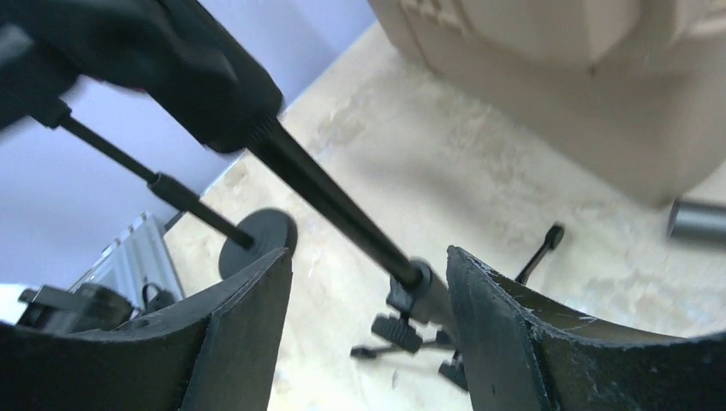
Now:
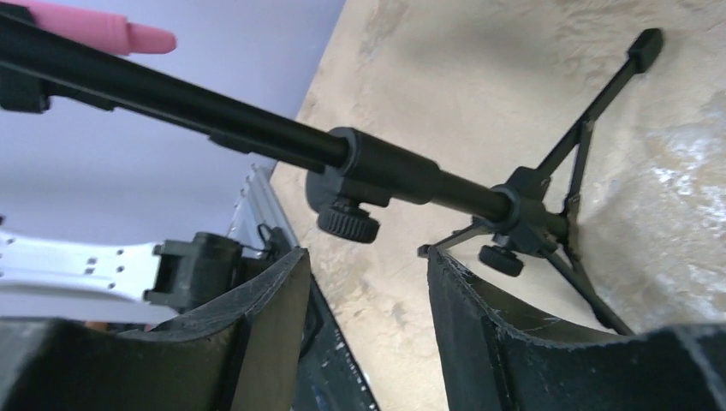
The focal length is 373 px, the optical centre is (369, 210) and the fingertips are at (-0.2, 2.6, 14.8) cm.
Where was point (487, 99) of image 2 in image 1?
[429, 231]
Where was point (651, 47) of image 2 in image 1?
[559, 235]
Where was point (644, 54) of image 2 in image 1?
[556, 238]
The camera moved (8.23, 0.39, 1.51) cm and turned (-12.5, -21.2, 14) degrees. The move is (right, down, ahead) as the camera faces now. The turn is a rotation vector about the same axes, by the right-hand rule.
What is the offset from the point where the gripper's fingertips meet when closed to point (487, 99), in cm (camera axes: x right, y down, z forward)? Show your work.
Same point in image 1: (429, 231)
Lens distortion: small
With the camera's turn undone = (429, 231) rotated by (12.5, 21.2, -14) degrees = (582, 109)
Parallax in x = 582 - 487 = 95 px
Pixels from centre = 582 - 369 = 213 px
Depth = (focal length * move right - pixels from centre * move ahead) / parallax = (373 * 8.23 - 213 * 1.51) / 95 = (3069.79 - 321.63) / 95 = 2748.16 / 95 = 28.9 cm
Right of the camera = (x - centre x) * depth / focal length = (487 - 369) * 28.9 / 373 = 9.1 cm
Down from the camera = (y - centre y) * depth / focal length = (99 - 210) * 28.9 / 373 = -8.6 cm
Offset = (right, down, depth) - fingertips = (9.1, -8.6, 28.9) - (-0.2, 2.6, 14.8) = (9.3, -11.2, 14.1) cm
Would closing now pinch that exact spot? no
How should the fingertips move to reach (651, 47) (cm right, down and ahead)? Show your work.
Same point in image 1: (559, 235)
Lens distortion: small
With the camera's turn undone = (559, 235) rotated by (12.5, 21.2, -14) degrees = (784, 61)
Parallax in x = 784 - 651 = 133 px
Pixels from centre = 784 - 369 = 415 px
Depth = (focal length * move right - pixels from centre * move ahead) / parallax = (373 * 8.23 - 415 * 1.51) / 133 = (3069.79 - 626.65) / 133 = 2443.14 / 133 = 18.4 cm
Right of the camera: about 14.1 cm
Down from the camera: about -8.1 cm
Offset = (right, down, depth) - fingertips = (14.1, -8.1, 18.4) - (-0.2, 2.6, 14.8) = (14.3, -10.7, 3.6) cm
Would closing now pinch that exact spot? no
